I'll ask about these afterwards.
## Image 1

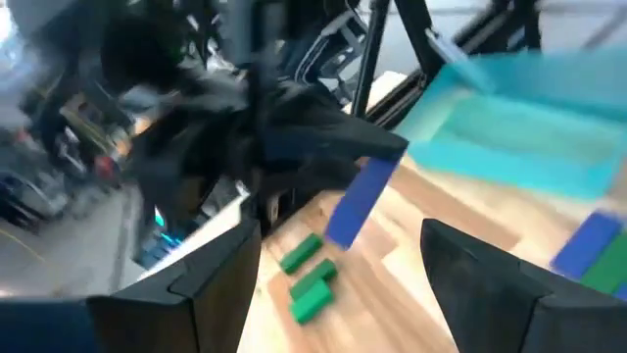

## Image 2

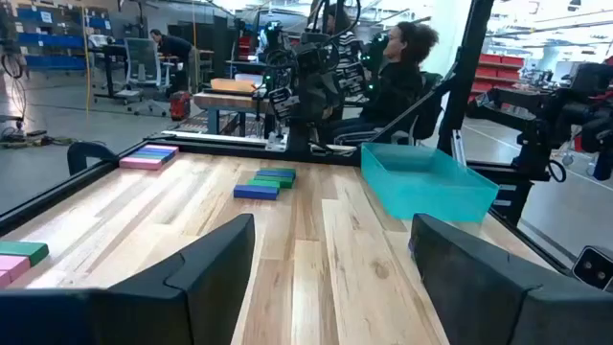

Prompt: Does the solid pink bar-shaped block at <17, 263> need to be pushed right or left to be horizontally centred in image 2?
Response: right

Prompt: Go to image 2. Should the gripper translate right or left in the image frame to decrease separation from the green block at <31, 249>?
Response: left

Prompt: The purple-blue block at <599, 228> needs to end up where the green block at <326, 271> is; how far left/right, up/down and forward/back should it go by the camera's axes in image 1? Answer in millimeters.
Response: 260 to the left / 81 down / 144 forward

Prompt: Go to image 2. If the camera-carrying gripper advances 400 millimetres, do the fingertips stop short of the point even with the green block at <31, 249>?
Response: Nope.

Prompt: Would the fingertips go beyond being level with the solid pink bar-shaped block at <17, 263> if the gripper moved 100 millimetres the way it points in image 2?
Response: Nope.

